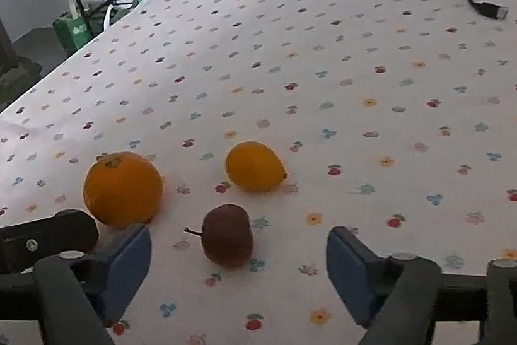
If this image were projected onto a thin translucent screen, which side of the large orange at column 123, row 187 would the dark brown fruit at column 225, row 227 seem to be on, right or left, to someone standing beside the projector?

right

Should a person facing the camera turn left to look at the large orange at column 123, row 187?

no

